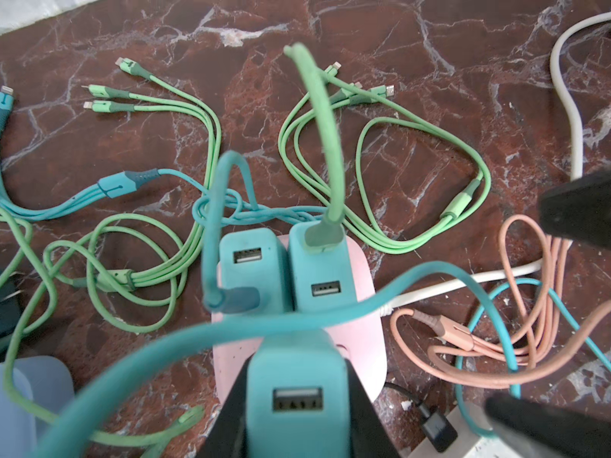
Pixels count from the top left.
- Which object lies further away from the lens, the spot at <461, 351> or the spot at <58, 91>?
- the spot at <58, 91>
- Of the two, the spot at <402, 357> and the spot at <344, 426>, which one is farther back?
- the spot at <402, 357>
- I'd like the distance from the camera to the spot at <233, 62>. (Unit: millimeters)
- 233mm
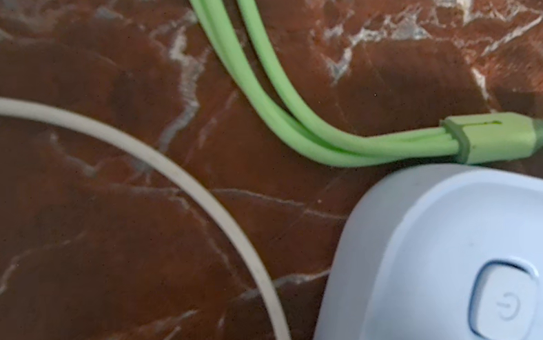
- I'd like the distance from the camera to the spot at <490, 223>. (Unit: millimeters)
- 87mm
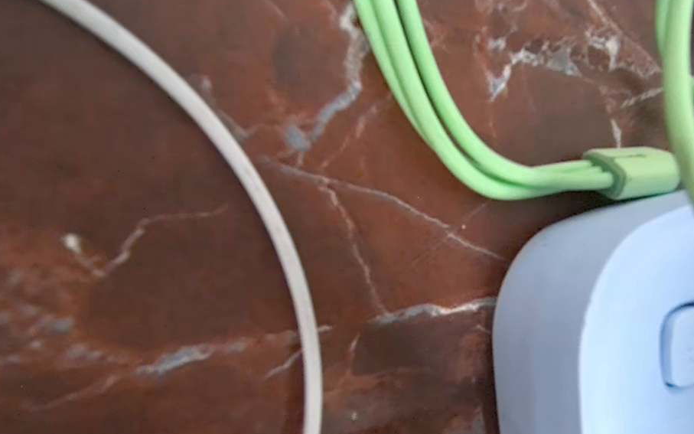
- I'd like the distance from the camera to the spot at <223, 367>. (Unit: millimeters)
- 89mm
